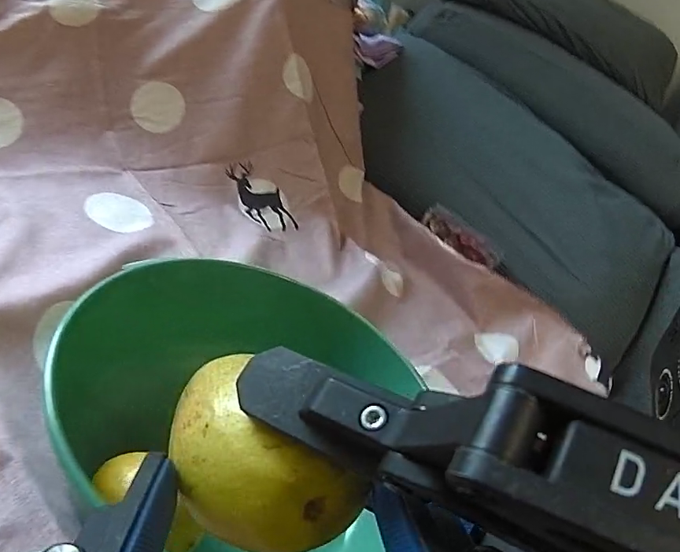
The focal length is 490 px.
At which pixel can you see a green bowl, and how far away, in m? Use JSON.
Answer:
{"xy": [140, 301], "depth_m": 0.242}

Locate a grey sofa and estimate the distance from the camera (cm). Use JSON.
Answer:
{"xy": [518, 144], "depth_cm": 75.2}

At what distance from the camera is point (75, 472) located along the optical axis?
0.134m

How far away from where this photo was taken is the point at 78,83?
1.506 ft

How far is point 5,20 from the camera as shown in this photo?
395mm

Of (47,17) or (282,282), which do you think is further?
(47,17)

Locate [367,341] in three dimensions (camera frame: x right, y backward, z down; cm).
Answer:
(1.7, -29.0, 3.9)

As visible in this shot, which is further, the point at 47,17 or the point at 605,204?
the point at 605,204

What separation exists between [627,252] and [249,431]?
74.8 cm

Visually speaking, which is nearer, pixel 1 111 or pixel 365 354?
pixel 365 354

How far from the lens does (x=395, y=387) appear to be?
27.6 centimetres

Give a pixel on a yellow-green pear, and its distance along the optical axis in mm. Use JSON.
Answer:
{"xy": [250, 458], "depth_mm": 95}

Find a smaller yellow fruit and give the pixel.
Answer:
(124, 478)

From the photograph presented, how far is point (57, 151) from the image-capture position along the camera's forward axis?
42.2 cm

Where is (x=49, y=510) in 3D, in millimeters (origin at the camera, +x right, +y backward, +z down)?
(-118, -154, 94)

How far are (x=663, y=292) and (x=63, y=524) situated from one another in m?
0.825

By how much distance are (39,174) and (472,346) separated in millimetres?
518

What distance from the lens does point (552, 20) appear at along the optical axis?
81.8 centimetres

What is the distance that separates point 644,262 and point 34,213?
81.1 cm

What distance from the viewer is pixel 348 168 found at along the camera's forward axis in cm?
68.3

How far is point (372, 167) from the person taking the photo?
72.7 cm
